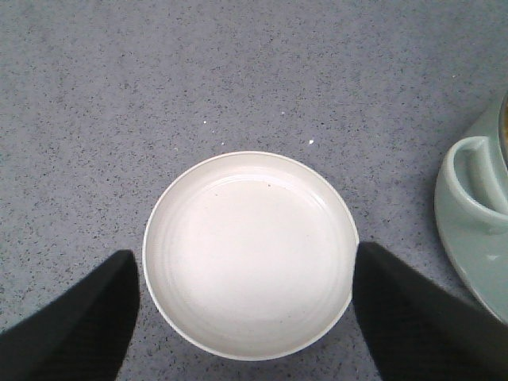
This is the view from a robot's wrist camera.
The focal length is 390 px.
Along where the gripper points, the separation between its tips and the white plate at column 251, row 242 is 223mm.
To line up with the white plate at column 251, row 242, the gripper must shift right.
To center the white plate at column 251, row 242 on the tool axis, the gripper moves 12mm to the right and 127mm down.
